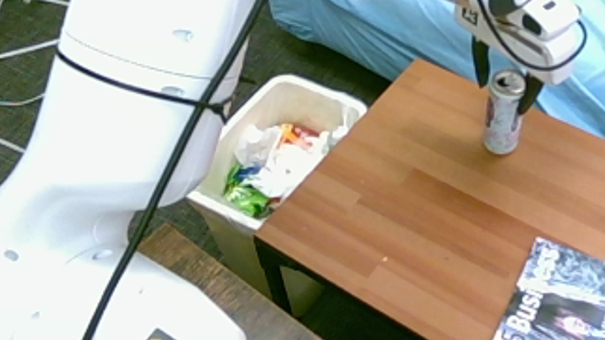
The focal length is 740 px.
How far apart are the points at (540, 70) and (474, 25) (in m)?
0.129
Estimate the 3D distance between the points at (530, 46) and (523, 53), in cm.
2.1
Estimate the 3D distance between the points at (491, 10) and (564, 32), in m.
0.147
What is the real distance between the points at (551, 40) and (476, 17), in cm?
14.5
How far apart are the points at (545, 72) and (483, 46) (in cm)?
12.9
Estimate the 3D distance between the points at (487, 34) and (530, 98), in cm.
10.9
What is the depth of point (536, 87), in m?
1.040
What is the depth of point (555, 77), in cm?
97.5
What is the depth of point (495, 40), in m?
1.045
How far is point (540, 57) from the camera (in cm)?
98.2
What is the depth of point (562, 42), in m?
0.953
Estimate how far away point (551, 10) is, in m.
0.943
